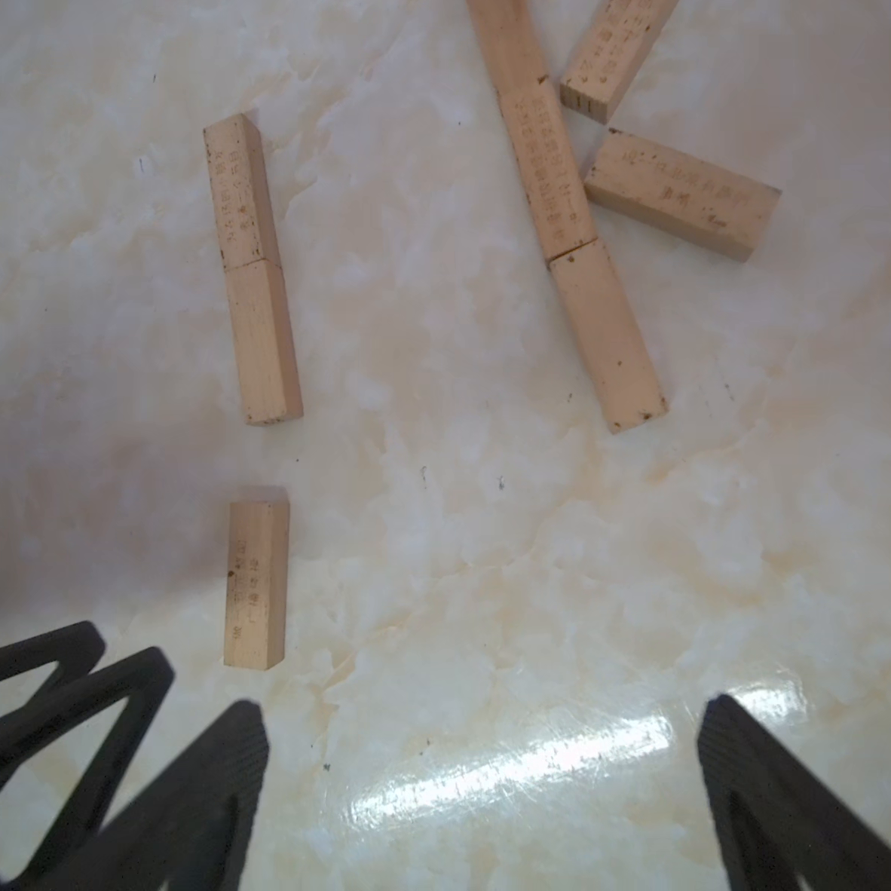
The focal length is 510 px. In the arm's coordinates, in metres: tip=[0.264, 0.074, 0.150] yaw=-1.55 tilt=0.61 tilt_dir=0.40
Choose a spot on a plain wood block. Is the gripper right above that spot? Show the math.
Plain wood block: at (652, 182)
Where the gripper would land: (552, 593)
Gap right in the image ≈ 0.045 m
Gap up in the image ≈ 0.163 m
Image right, in the arm's axes = (cos(yaw), sin(yaw)) = (cos(-1.55), sin(-1.55)) = (0.021, -1.000)
Image up, in the arm's axes = (-sin(yaw), cos(yaw)) = (1.000, 0.021)
Move = gap right × image right + gap up × image up = 0.045 × (0.021, -1.000) + 0.163 × (1.000, 0.021) = (0.164, -0.042) m
Target = tip + move = (0.264, 0.074) + (0.164, -0.042) = (0.428, 0.032) m
Length of the move = √(0.164² + (-0.042)²) = 0.169 m
Lined up (within 0.02 m)? 0.169 ≥ 0.02, so no
